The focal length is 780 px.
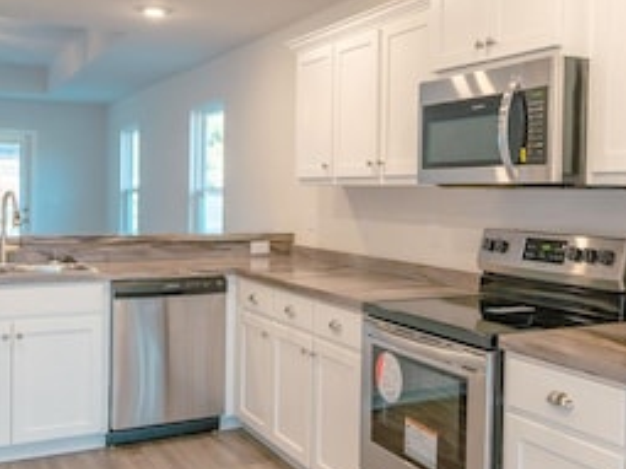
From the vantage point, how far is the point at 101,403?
394 cm

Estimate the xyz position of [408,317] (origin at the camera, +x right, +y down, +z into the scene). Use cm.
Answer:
(32, 28, 261)

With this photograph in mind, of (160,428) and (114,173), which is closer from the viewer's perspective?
(160,428)

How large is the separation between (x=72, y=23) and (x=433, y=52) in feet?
10.6

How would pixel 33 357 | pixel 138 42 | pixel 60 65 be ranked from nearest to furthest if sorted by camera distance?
1. pixel 33 357
2. pixel 138 42
3. pixel 60 65

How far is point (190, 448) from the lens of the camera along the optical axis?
3987mm

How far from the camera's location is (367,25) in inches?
142

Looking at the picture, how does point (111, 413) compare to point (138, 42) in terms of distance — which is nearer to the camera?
point (111, 413)

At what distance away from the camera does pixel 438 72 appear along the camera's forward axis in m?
2.95

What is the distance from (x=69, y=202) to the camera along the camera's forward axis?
9252 millimetres

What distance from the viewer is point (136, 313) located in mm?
3950

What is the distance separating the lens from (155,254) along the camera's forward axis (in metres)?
4.65

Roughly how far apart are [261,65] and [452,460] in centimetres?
362

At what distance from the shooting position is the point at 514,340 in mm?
2201

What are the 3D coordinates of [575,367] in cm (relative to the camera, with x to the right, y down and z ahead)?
(68, 34, 198)

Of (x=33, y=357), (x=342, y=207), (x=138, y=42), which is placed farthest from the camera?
(x=138, y=42)

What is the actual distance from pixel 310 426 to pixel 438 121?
1.44 m

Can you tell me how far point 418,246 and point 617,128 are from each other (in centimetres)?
161

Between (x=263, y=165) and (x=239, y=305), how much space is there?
57.3 inches

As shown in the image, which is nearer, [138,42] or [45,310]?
[45,310]

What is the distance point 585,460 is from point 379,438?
0.96 metres

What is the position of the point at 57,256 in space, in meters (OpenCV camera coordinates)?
(-1.40, 0.12, 4.36)

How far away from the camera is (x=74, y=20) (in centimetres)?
522
